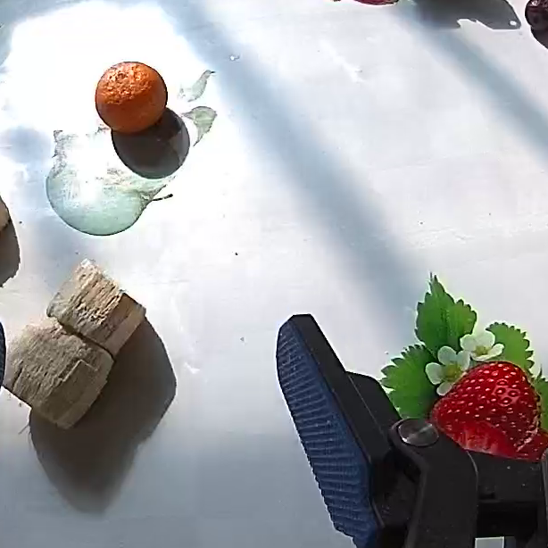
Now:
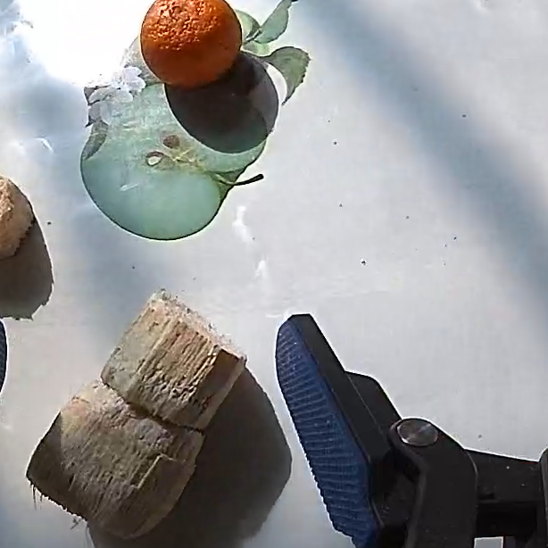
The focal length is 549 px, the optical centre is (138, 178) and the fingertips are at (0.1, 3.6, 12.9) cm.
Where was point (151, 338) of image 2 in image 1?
[79, 284]
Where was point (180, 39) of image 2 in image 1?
[121, 97]
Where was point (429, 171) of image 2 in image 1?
[293, 194]
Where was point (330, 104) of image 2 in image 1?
[227, 147]
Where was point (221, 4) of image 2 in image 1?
[153, 73]
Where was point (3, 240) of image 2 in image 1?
out of view
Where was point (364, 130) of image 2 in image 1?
[249, 165]
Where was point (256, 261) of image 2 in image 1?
[162, 252]
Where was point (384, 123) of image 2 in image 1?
[264, 161]
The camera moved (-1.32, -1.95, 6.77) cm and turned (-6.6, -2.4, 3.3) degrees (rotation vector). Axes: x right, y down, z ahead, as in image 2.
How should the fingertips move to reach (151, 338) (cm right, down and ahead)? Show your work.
Match in image 1: (79, 284)
Lens distortion: small
Without the rotation = (79, 284) rotated by (6.6, 2.4, -3.3) degrees = (107, 222)
Disparity in y = 222 - 338 = -116 px
Pixels from centre = 222 - 178 = 44 px
Depth = (focal length × move down - pixels from centre × move ahead) / disparity = (549 × (-1.95) - 44 × 6.77) / (-116) = (-1070.55 - 297.88) / (-116) = -1368.43 / (-116) = 11.8 cm
Right of the camera ≈ 0.3 cm
Down from the camera ≈ 3.6 cm
Offset = (right, down, depth) - fingertips = (0.3, 3.6, 11.8) - (0.1, 3.6, 12.9) = (0.2, 0.0, -1.1) cm
Between the fingers? yes
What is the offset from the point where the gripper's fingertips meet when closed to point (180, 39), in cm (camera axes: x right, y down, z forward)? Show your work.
Match in image 1: (121, 97)
Lens distortion: small
Without the rotation = (121, 97) rotated by (6.6, 2.4, -3.3) degrees = (137, 32)
Disparity in x = 137 - 180 = -43 px
Pixels from centre = 137 - 138 = -1 px
Depth = (focal length × move right - pixels from centre × move ahead) / disparity = (549 × (-1.32) - (-1) × 6.77) / (-43) = (-724.68 - (-6.77)) / (-43) = -717.91 / (-43) = 16.7 cm
Right of the camera = (x - centre x) × depth / focal length = (180 - 138) × 16.7 / 549 = 1.3 cm
Down from the camera = (y - centre y) × depth / focal length = (39 - 178) × 16.7 / 549 = -4.2 cm
Offset = (right, down, depth) - fingertips = (1.3, -4.2, 16.7) - (0.1, 3.6, 12.9) = (1.2, -7.8, 3.8) cm
Between the fingers? no
